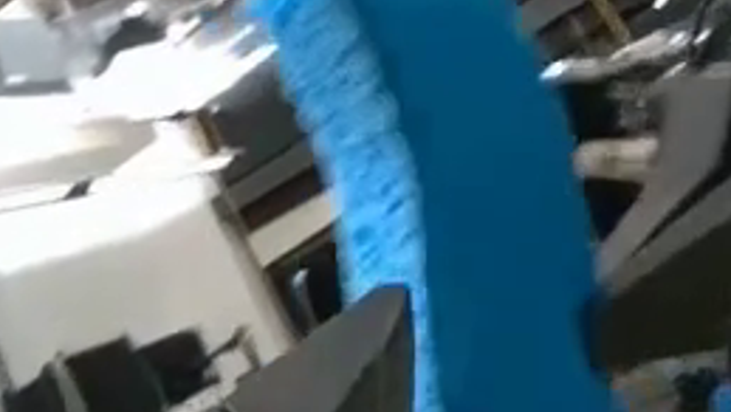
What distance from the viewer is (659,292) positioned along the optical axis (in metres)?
0.164

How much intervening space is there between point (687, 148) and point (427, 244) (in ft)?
0.291

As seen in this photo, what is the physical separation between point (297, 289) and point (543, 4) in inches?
88.47

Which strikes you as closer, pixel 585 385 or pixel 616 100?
pixel 585 385

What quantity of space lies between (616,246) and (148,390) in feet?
14.177

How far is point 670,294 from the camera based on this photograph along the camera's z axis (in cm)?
16.4

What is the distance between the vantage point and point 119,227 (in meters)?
5.201

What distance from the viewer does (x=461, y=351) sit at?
0.444 ft

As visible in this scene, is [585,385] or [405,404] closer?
[405,404]

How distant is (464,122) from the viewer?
14.6cm

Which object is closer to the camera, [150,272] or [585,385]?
[585,385]

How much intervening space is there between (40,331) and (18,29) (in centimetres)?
146.8

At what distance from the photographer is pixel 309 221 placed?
5604mm

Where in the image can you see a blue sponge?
(441, 277)

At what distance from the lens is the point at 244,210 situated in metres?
5.663

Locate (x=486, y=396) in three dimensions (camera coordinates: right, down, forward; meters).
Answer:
(0.018, 0.028, 0.137)

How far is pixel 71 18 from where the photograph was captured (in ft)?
13.867

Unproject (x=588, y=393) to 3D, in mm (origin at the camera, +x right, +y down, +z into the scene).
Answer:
(38, 32, 153)
